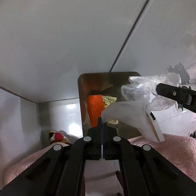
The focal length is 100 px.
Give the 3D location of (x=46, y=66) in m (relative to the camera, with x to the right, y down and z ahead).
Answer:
(-0.116, -0.069, 0.186)

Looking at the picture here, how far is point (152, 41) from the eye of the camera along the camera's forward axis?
142 millimetres

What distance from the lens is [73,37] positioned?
0.123 meters

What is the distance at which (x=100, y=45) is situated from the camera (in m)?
0.155

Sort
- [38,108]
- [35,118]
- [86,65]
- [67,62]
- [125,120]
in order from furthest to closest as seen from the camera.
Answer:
[38,108]
[35,118]
[86,65]
[67,62]
[125,120]

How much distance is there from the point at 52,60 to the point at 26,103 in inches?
13.06

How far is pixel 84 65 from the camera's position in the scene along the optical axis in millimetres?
216

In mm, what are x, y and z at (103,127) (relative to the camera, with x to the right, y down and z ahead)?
(6, 31, 98)

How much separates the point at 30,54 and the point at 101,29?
133mm

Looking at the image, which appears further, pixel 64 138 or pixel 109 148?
pixel 64 138

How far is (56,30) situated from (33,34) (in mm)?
36

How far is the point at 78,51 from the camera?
6.37 inches

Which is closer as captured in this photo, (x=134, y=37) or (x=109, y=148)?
(x=109, y=148)

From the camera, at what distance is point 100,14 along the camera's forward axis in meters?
0.088

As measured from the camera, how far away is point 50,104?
52.9cm

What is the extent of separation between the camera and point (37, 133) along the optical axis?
1.434ft

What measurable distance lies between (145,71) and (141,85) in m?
0.203
